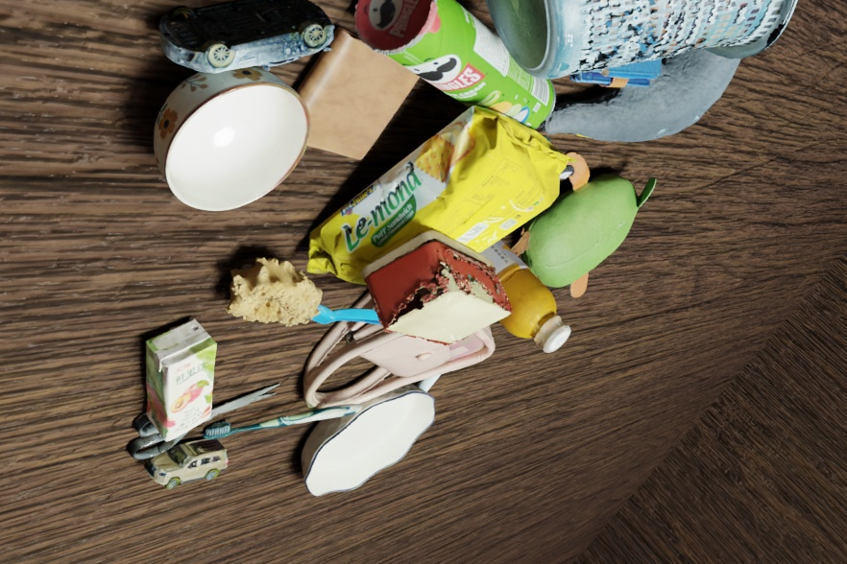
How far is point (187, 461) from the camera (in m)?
0.933
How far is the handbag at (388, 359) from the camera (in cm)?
105.5
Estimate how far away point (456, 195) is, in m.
0.827
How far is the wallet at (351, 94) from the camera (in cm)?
74.6
